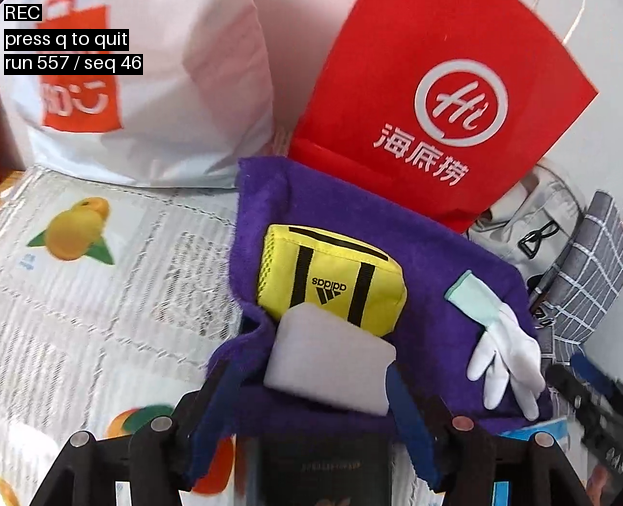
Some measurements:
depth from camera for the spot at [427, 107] approximately 21.5cm
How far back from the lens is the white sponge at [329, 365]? approximately 15.5cm
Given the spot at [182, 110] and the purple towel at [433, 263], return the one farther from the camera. the purple towel at [433, 263]
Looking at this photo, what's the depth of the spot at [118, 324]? approximately 16.7cm
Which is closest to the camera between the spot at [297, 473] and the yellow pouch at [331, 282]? the spot at [297, 473]
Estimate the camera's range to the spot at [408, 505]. approximately 16.1cm
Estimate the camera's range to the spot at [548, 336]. approximately 27.9cm
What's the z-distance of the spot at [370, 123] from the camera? approximately 23.9cm
